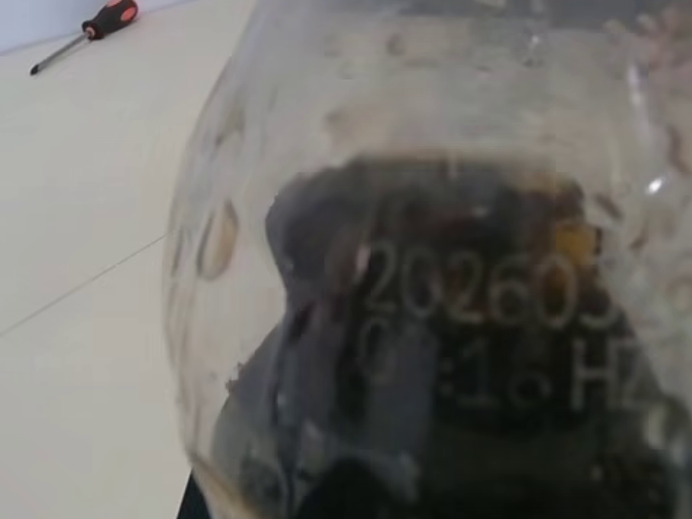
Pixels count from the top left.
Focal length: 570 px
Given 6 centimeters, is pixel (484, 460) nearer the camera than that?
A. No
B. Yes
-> A.
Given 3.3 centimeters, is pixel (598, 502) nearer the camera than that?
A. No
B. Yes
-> A.
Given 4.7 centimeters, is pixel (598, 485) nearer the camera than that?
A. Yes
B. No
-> B.
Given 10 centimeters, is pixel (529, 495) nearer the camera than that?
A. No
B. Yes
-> B.
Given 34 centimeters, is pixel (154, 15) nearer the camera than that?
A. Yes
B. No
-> B.
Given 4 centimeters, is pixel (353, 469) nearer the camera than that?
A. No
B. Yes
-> A.
